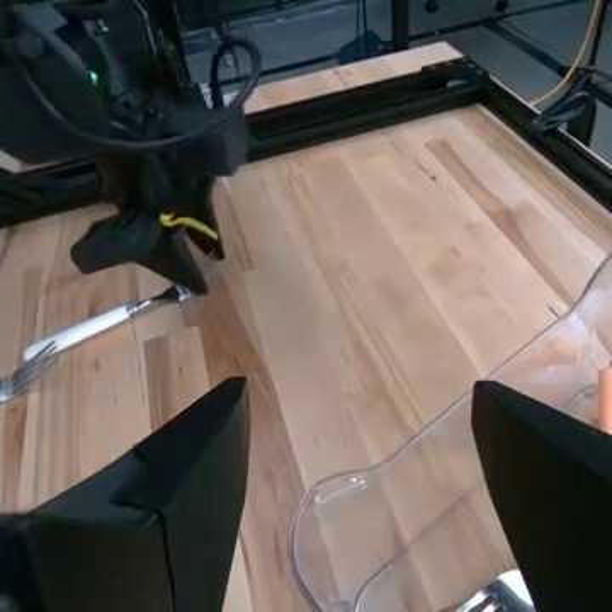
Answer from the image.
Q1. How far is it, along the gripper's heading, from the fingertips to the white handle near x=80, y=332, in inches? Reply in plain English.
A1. The fingertips would draw even with the white handle near x=80, y=332 after a forward move of 12.3 inches.

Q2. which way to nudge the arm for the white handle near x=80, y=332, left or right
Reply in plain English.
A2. Horizontally, the white handle near x=80, y=332 is offset from the gripper to the left.

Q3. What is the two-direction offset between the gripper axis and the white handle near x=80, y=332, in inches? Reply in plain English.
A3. The in-plane displacement from the gripper axis to the white handle near x=80, y=332 amounts to 8.2 inches left and 4.8 inches down.

